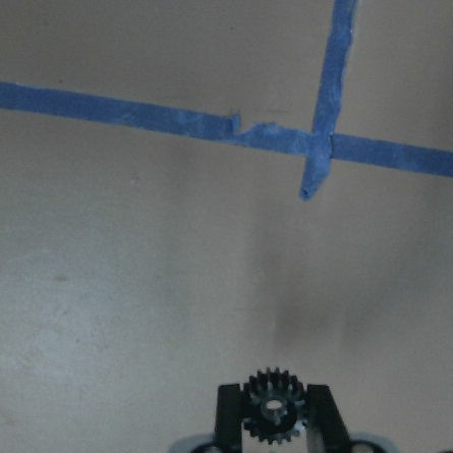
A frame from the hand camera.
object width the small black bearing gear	19 mm
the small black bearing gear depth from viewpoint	150 mm
